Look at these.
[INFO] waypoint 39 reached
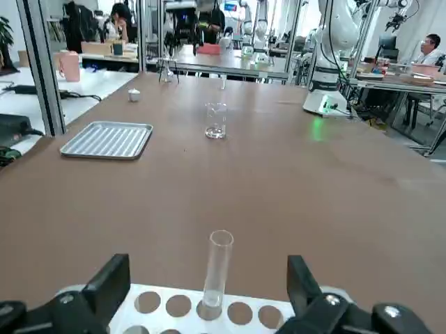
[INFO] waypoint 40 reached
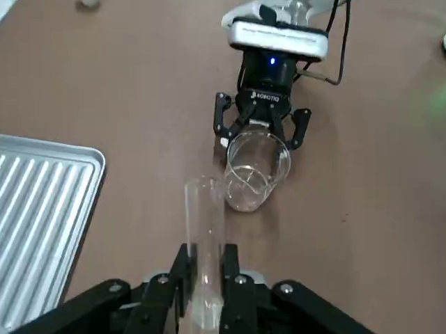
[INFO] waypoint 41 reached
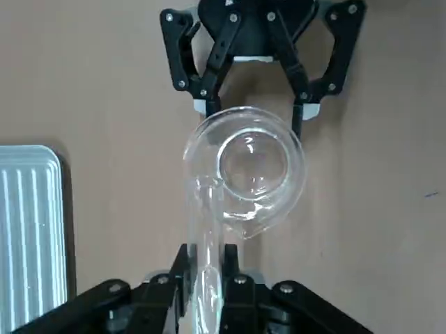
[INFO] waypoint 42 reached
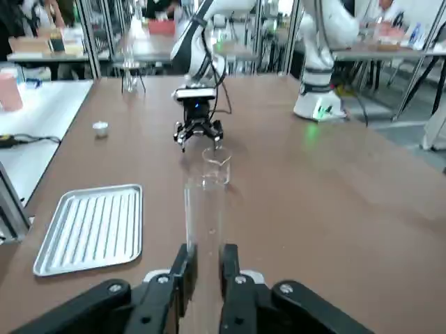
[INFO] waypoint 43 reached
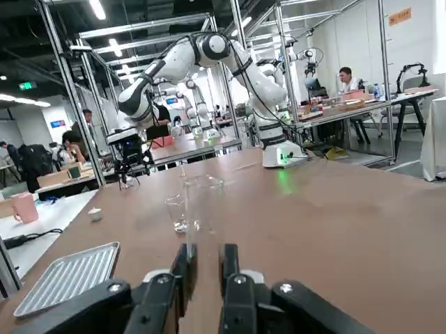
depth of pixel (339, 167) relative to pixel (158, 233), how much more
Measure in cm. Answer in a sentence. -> The range offset of pixel (339, 167) beyond pixel (158, 233) is 24 cm.
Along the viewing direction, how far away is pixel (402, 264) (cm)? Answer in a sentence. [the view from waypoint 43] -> Pixel (402, 264) has a depth from the camera of 48 cm.
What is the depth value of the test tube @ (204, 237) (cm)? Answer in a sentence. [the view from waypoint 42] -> The range from the camera to the test tube @ (204, 237) is 13 cm.
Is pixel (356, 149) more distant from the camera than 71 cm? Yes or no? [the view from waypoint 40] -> No.
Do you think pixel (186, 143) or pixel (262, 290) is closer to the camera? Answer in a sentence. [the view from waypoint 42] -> Of the two, pixel (186, 143) and pixel (262, 290), the one nearest the camera is pixel (262, 290).
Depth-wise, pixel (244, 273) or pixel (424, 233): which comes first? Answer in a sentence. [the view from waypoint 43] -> Of pixel (244, 273) and pixel (424, 233), the one in front from the camera's view is pixel (244, 273).
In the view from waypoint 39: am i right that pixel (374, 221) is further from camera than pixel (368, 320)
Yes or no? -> Yes.
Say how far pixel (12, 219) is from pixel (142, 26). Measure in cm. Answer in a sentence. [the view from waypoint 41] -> Taking depth into account, pixel (12, 219) and pixel (142, 26) are 26 cm apart.
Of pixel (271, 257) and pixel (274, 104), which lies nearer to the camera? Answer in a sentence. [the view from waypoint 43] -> Of pixel (274, 104) and pixel (271, 257), the one nearer the lens is pixel (271, 257).
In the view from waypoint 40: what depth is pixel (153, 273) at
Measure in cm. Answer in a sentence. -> Relative to the camera, pixel (153, 273) sits at a depth of 34 cm.
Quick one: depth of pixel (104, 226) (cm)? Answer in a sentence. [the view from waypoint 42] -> The distance between the lens and pixel (104, 226) is 61 cm.
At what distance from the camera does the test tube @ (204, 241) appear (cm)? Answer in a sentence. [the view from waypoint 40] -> The camera depth at the test tube @ (204, 241) is 14 cm.
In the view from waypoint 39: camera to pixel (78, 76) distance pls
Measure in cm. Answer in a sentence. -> Judging by eye, pixel (78, 76) is 147 cm from the camera.
